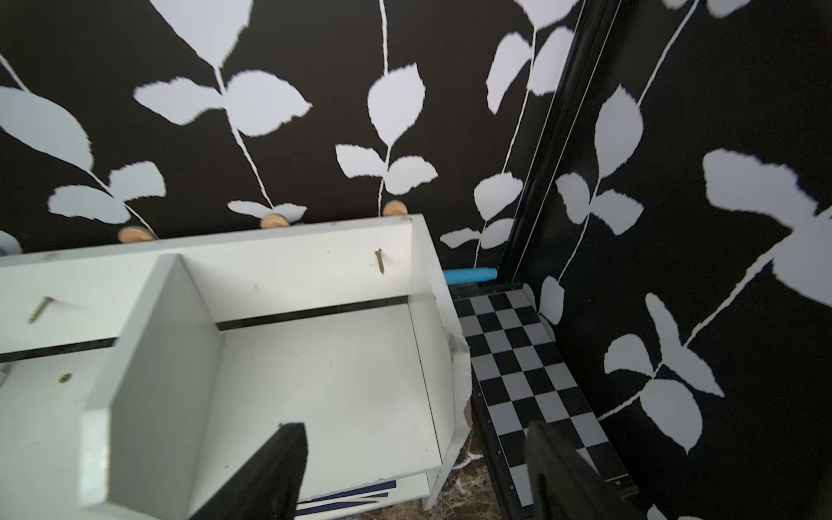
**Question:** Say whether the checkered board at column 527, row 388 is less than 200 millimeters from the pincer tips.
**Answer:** No

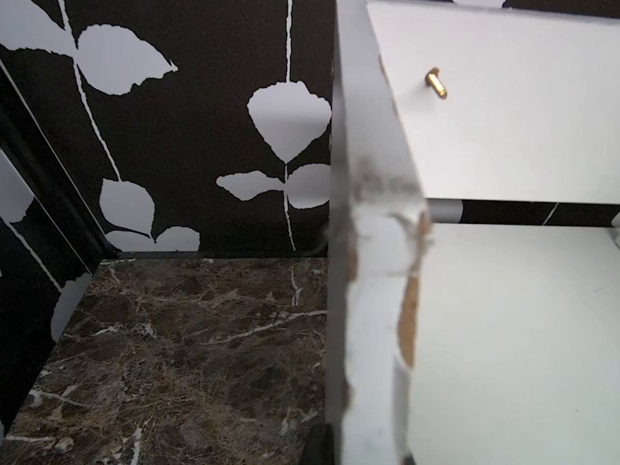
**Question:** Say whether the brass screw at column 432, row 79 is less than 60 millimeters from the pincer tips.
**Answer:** No

